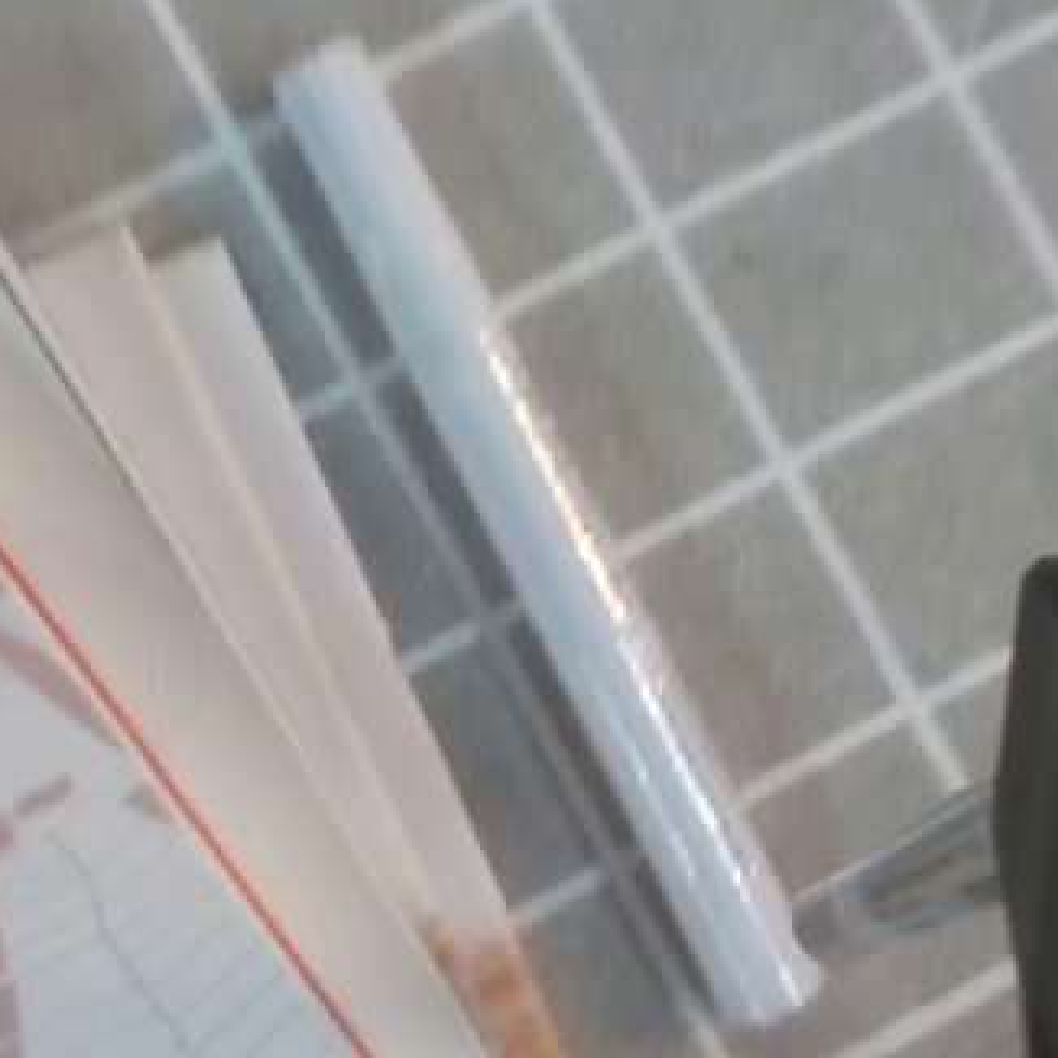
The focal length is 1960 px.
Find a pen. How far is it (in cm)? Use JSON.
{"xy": [540, 511], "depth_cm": 26.8}
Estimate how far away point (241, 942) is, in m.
0.237
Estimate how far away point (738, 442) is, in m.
0.278
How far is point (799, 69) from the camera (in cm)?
28.1
